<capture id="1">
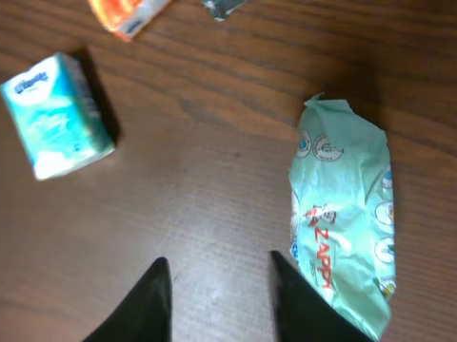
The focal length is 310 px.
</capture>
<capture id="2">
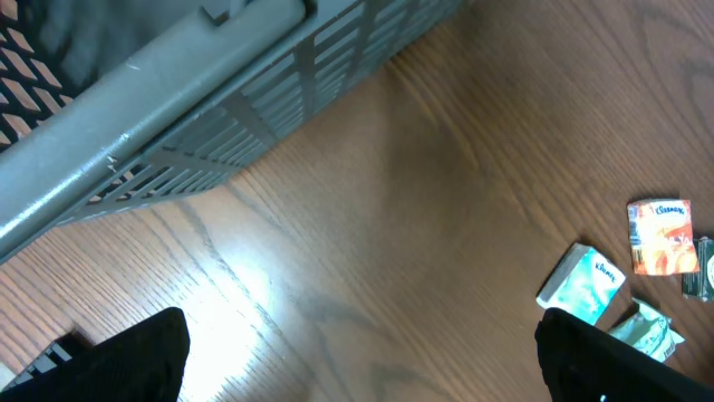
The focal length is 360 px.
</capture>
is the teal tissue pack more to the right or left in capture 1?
left
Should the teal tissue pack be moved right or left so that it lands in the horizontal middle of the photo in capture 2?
left
